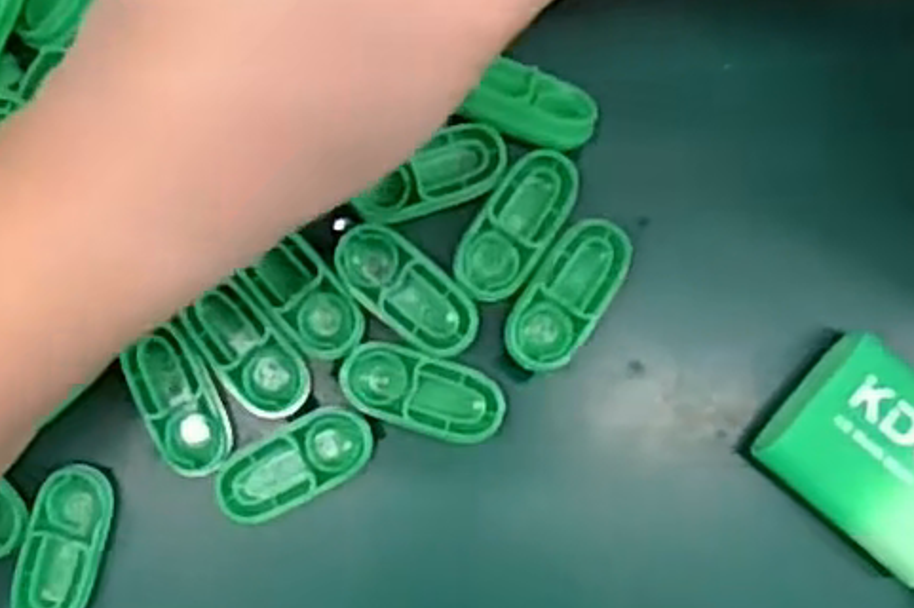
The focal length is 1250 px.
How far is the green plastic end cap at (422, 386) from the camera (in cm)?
25.9
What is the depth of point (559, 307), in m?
0.258
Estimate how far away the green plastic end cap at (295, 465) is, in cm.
26.2
